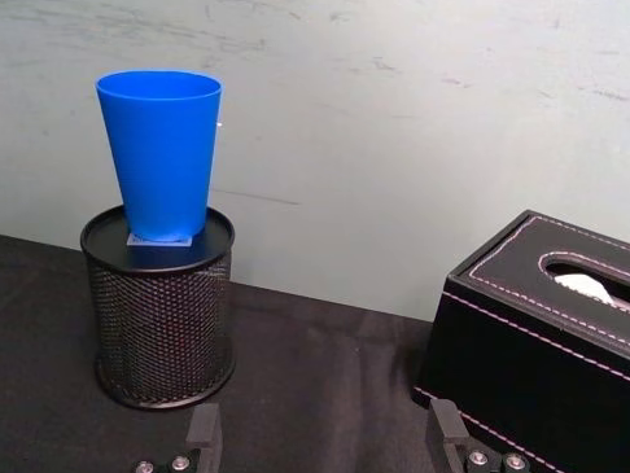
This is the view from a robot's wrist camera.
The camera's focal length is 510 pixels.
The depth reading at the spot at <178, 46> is 60.4 centimetres.
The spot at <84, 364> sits 31.6 centimetres from the camera.
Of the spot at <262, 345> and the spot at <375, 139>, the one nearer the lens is the spot at <262, 345>.
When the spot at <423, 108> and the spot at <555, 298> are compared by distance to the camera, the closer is the spot at <555, 298>.
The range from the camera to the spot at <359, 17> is 54.7 centimetres.
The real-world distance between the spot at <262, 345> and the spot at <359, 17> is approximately 37.2 centimetres.
